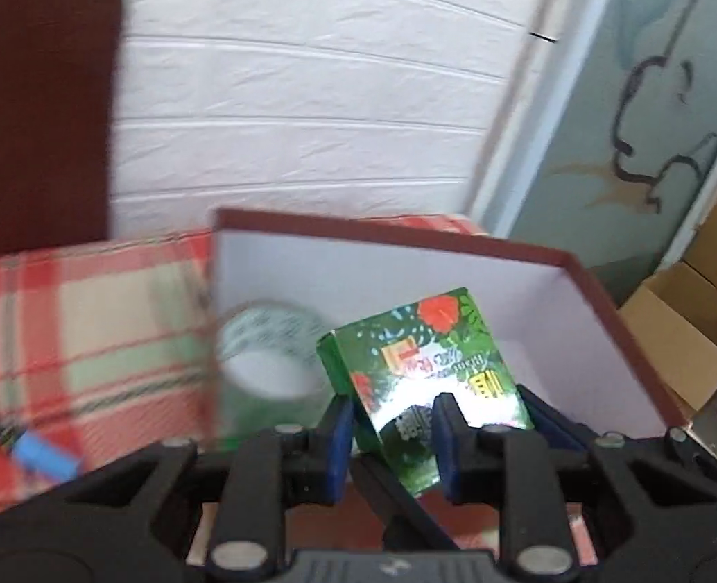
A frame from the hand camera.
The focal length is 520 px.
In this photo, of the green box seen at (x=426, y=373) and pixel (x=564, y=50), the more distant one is pixel (x=564, y=50).
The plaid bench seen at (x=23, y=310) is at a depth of 328 millimeters.
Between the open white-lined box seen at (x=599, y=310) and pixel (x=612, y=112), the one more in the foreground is the open white-lined box seen at (x=599, y=310).
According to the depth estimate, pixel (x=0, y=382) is 281 millimeters from the camera.
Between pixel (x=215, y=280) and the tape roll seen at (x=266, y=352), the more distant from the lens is the tape roll seen at (x=266, y=352).
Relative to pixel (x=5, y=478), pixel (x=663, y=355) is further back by 778 millimeters.
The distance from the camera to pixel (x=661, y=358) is 1016 millimeters.
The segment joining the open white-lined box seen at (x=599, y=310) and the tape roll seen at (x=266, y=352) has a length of 251 millimeters.
